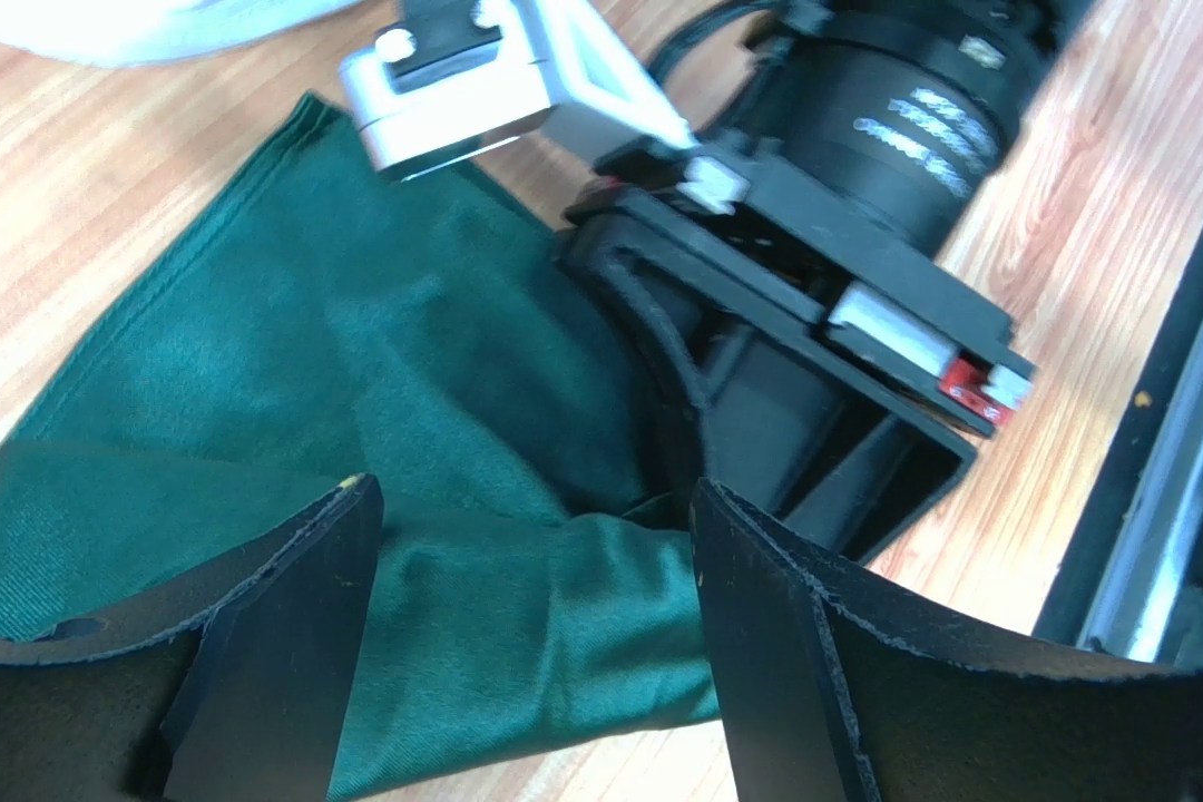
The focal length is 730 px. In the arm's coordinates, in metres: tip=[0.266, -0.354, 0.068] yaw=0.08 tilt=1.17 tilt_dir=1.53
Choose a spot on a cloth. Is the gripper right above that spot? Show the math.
Cloth: at (352, 335)
Where the gripper would land: (497, 520)
Error right in the image ≈ -0.039 m
Error up in the image ≈ 0.052 m
Image right, in the arm's axes = (cos(yaw), sin(yaw)) = (cos(0.08), sin(0.08)) = (0.997, 0.080)
Image up, in the arm's axes = (-sin(yaw), cos(yaw)) = (-0.080, 0.997)
Move = error right · image right + error up · image up = -0.039 · (0.997, 0.080) + 0.052 · (-0.080, 0.997) = (-0.043, 0.049) m
Goal = tip + move = (0.266, -0.354) + (-0.043, 0.049) = (0.223, -0.305) m
Distance to move = √((-0.043)² + 0.049²) = 0.065 m
Lined up (within 0.02 m)? 0.065 ≥ 0.02, so no
